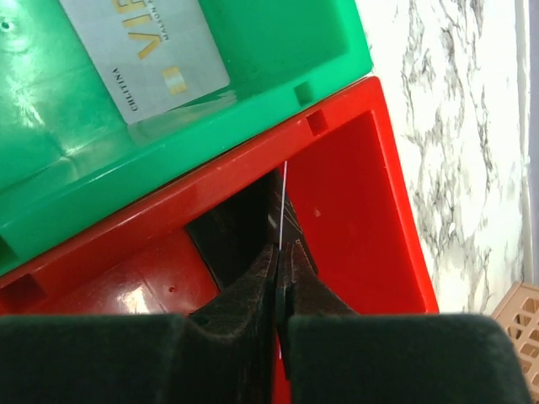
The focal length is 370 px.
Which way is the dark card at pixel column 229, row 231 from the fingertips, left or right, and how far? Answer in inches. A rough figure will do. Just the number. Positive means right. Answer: -1
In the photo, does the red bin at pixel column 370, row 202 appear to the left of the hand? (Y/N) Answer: N.
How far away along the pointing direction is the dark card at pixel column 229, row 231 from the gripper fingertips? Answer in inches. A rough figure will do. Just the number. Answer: 1
